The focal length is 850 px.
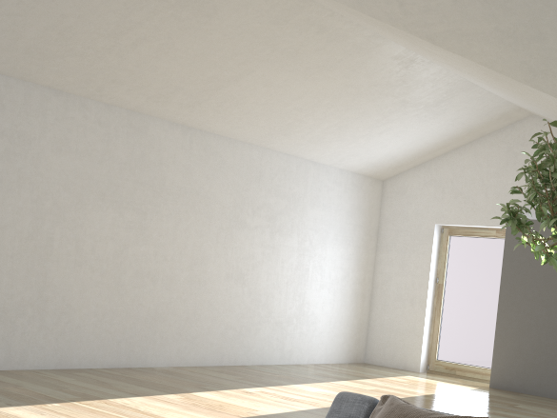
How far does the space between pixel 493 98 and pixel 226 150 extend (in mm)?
3395

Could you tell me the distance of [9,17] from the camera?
24.1 ft

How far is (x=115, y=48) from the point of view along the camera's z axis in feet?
26.4

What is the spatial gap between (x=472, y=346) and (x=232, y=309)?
3564mm

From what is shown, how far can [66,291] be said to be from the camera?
8698 millimetres

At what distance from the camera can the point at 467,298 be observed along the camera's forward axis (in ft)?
38.7

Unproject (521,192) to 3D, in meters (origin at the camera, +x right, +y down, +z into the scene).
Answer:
(1.08, -0.07, 3.72)

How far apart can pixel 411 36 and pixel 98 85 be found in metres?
3.29

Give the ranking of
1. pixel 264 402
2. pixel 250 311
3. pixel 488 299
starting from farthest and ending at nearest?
pixel 488 299 > pixel 250 311 > pixel 264 402

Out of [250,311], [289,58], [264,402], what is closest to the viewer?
[264,402]

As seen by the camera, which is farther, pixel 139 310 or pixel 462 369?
pixel 462 369

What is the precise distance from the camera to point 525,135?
11.3 meters

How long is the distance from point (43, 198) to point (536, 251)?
6.03 meters

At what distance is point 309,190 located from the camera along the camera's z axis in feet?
37.8

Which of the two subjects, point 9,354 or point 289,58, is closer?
point 9,354

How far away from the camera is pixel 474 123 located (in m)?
11.2

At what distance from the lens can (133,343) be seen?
9.34m

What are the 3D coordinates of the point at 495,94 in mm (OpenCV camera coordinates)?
(2690, -1412, 10474)

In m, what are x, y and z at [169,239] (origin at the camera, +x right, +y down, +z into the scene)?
(-1.23, 0.35, 9.71)

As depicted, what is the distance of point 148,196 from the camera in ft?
31.0

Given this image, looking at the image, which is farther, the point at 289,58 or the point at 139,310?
the point at 139,310

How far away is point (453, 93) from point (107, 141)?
413 cm

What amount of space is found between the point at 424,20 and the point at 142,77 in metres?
3.18
